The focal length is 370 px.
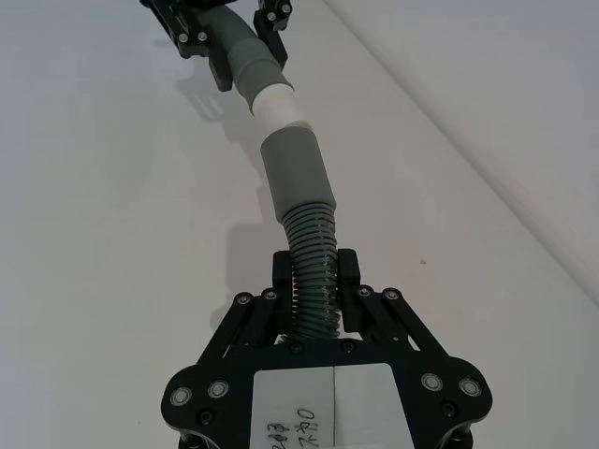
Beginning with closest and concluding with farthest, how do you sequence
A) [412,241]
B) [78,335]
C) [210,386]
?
[210,386] → [78,335] → [412,241]

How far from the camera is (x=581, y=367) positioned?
30.2 centimetres

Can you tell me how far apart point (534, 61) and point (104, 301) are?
1.412ft

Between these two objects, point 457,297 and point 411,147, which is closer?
point 457,297

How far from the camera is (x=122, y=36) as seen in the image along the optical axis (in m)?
0.380

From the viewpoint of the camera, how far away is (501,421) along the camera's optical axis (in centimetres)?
26.2

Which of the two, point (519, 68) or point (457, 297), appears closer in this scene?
point (457, 297)

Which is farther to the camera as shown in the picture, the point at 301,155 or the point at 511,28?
the point at 511,28

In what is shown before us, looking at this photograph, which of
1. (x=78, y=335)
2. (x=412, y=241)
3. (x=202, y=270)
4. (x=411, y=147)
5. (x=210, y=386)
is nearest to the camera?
(x=210, y=386)

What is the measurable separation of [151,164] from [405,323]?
0.251m

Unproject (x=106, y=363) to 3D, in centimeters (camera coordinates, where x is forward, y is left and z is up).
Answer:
(22.3, 11.9, -8.5)

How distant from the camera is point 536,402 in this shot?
0.905 feet

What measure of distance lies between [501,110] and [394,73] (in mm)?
151

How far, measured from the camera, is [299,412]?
0.325ft

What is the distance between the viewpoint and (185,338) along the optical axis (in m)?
0.242

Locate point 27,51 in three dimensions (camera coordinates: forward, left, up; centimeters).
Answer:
(34.0, 25.5, 16.1)

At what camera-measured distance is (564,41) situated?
0.330m

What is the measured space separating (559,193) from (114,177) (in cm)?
42.6

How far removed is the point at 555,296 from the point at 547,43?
237 millimetres

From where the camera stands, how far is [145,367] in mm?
227

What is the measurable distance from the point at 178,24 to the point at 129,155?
0.146 m

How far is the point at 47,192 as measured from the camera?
0.896 feet

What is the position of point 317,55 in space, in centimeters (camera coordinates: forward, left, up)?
(44.5, -2.0, 20.5)
